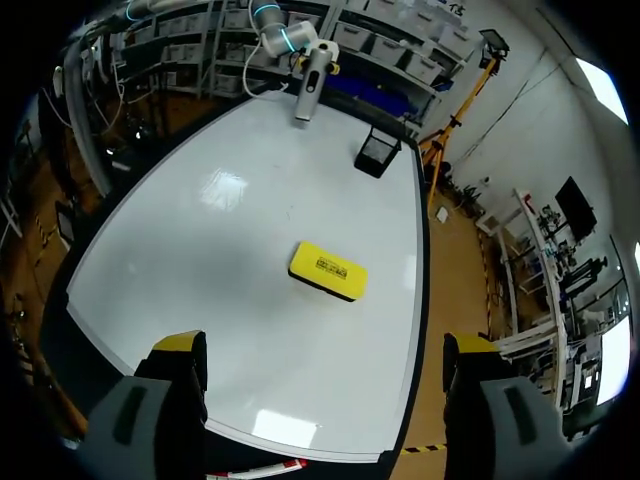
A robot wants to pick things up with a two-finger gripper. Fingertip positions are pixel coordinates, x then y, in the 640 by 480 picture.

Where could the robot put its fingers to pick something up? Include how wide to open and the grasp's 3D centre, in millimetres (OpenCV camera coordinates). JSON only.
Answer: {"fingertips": [[319, 303], [335, 252]], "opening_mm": 89, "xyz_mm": [4, 46, 306]}

